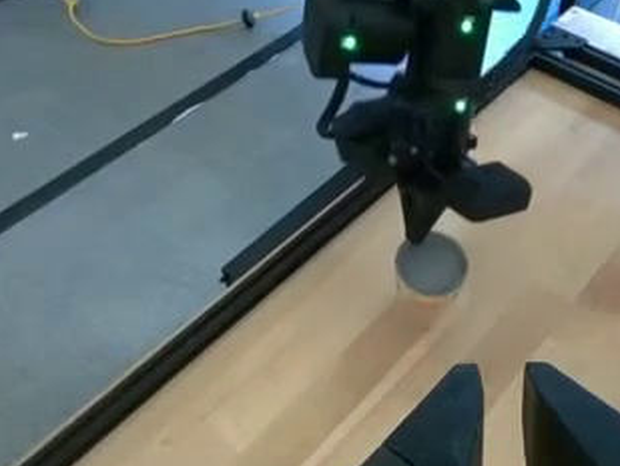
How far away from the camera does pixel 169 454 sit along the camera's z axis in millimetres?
561

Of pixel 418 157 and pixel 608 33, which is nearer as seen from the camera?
pixel 418 157

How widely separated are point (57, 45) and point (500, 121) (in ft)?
6.806

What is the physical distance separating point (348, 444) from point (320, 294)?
0.163 metres

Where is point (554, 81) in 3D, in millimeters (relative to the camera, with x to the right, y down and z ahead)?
(334, -209, 856)

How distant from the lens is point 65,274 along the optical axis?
1815 mm

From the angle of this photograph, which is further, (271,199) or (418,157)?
(271,199)

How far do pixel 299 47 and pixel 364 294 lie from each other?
189.7 centimetres

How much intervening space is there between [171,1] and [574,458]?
2.779 metres

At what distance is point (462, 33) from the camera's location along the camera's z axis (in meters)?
0.453

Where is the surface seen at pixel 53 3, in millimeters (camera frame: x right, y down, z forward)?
(-925, -847, 2686)

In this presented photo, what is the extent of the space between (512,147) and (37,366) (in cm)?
129.6

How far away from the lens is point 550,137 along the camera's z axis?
783mm

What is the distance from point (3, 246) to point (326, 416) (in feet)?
5.134

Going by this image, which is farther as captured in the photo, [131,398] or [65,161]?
[65,161]

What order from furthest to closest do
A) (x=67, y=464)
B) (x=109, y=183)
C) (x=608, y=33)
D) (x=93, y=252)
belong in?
1. (x=109, y=183)
2. (x=93, y=252)
3. (x=608, y=33)
4. (x=67, y=464)

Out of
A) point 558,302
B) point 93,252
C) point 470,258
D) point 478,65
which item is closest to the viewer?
point 478,65

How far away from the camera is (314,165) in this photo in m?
1.999

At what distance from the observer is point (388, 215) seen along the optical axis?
71.9cm

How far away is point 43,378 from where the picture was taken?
1.614 m

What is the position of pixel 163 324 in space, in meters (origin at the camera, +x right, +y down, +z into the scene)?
(-0.347, 0.227, 1.677)

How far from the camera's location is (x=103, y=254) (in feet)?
6.066

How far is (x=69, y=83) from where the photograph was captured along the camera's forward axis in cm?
235.5
